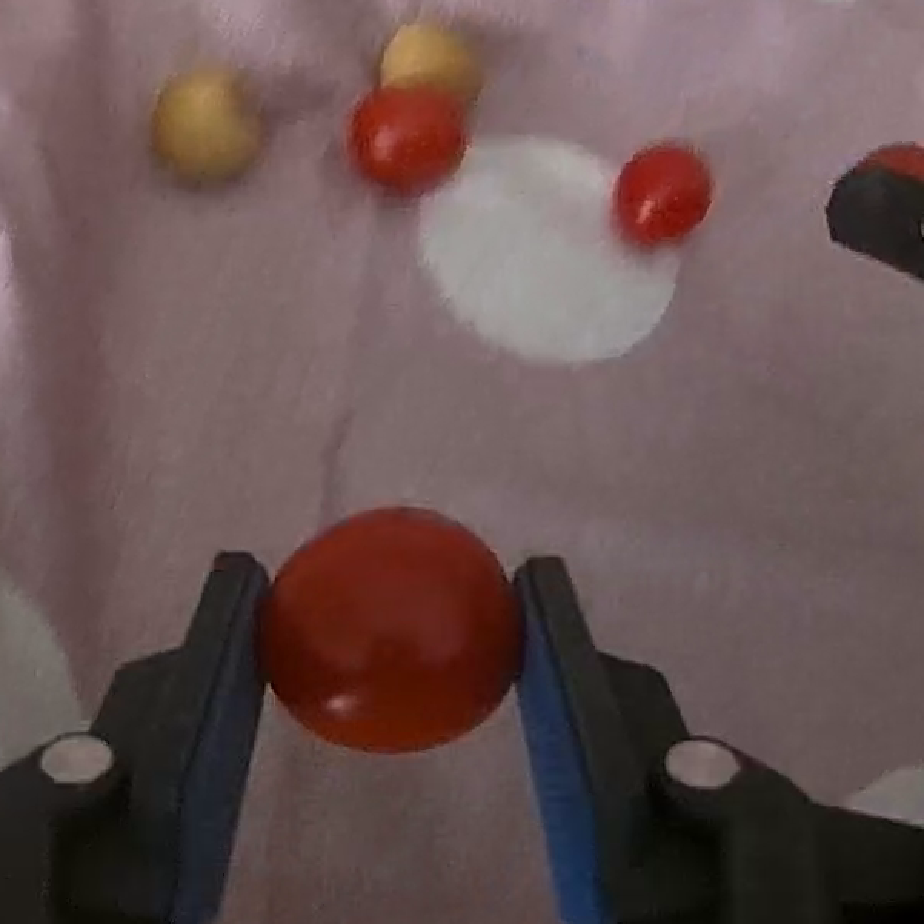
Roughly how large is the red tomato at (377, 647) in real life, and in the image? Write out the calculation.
Real size ~ 3.1 cm
Opposite edges: (302, 723), (481, 544)
Apparent size = sqrt((481 - 302)**2 + (723 - 544)**2) = 253 px
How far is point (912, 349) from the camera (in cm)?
23.3
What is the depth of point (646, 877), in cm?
6.8
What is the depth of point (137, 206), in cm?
21.2
